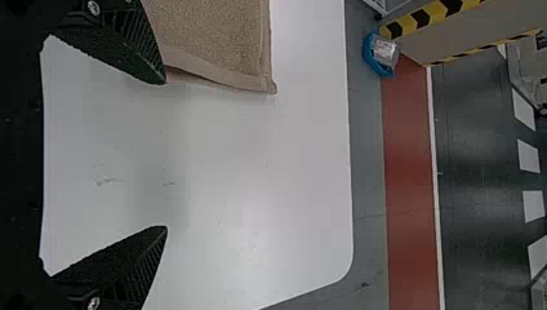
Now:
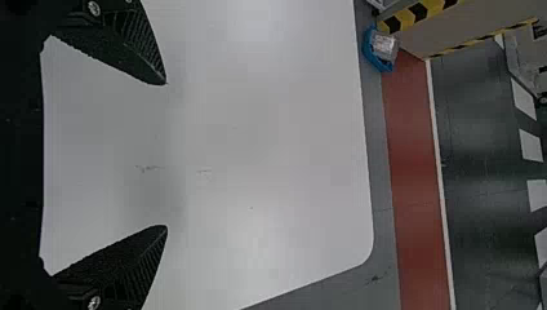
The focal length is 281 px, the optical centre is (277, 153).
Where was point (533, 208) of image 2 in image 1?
[528, 219]
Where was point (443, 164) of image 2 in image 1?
[439, 172]
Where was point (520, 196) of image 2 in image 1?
[515, 207]
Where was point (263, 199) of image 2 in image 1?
[234, 212]
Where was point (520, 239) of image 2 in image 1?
[514, 250]
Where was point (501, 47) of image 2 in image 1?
[503, 57]
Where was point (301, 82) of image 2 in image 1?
[282, 90]
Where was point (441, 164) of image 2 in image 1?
[438, 172]
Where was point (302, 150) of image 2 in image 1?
[280, 161]
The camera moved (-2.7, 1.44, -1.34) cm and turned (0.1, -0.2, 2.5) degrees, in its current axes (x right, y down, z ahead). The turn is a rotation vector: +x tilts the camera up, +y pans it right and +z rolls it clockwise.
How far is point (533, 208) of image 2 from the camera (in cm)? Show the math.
Same point in image 1: (528, 219)
Lens distortion: small
Corrected for the turn = (528, 219) rotated by (-0.1, 0.2, -2.5) degrees = (533, 209)
Disparity in y = 209 − 208 = 1 px, too small to triangulate
Depth by eye ≈ 497.1 cm
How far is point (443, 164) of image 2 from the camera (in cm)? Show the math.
Same point in image 1: (439, 172)
Lens distortion: small
Corrected for the turn = (439, 172) rotated by (-0.1, 0.2, -2.5) degrees = (441, 165)
Disparity in x = 441 − 443 = -2 px, too small to triangulate
Depth by eye ≈ 267.5 cm
